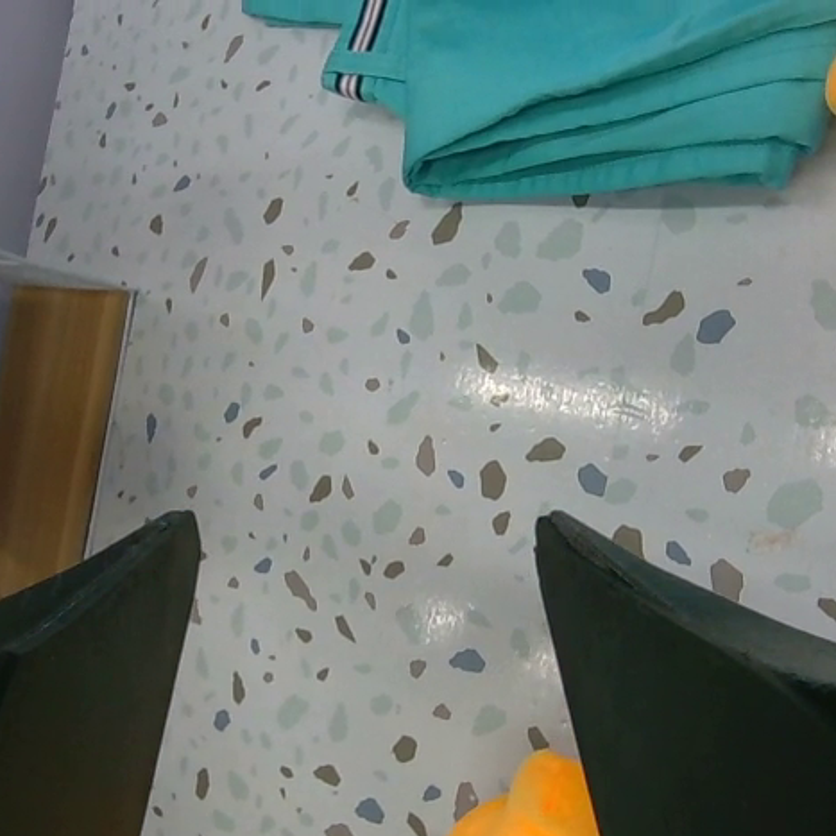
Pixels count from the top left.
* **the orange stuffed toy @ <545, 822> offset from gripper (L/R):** right by 2.4 inches
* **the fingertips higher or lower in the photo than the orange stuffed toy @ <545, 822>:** higher
